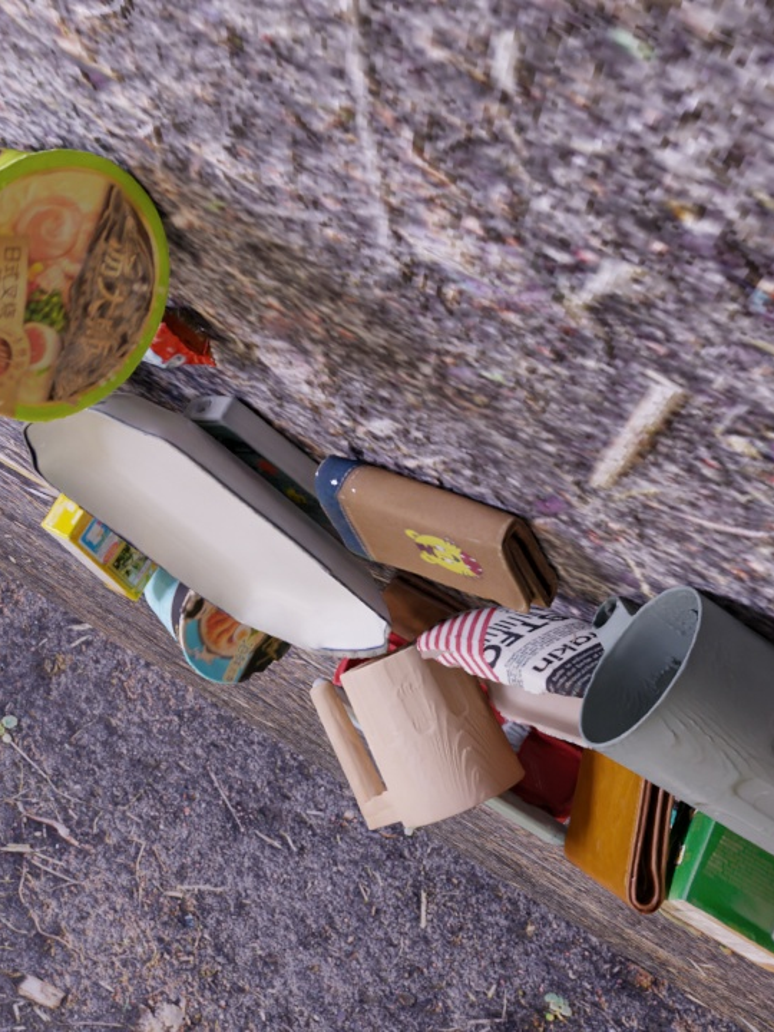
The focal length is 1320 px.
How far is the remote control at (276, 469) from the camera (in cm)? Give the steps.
Edge pixels: (185, 407), (338, 533)
Physical size across the view ~ 11.6 cm
Apparent size = sqrt((338 - 185)**2 + (533 - 407)**2) = 198 px
Distance from the camera = focal length * physical size / apparent size = 1320 * 11.6 / 198 = 77.3 cm
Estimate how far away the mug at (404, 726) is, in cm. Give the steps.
Edge pixels: (383, 656), (454, 816)
Physical size across the view ~ 11.3 cm
Apparent size = sqrt((454 - 383)**2 + (816 - 656)**2) = 175 px
Distance from the camera = focal length * physical size / apparent size = 1320 * 11.3 / 175 = 85.2 cm
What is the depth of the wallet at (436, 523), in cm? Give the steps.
Edge pixels: (315, 491), (557, 573)
Physical size across the view ~ 13.3 cm
Apparent size = sqrt((557 - 315)**2 + (573 - 491)**2) = 256 px
Distance from the camera = focal length * physical size / apparent size = 1320 * 13.3 / 256 = 68.6 cm
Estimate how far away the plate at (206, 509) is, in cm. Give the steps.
Edge pixels: (68, 415), (383, 651)
Physical size across the view ~ 24.0 cm
Apparent size = sqrt((383 - 68)**2 + (651 - 415)**2) = 394 px
Distance from the camera = focal length * physical size / apparent size = 1320 * 24.0 / 394 = 80.4 cm
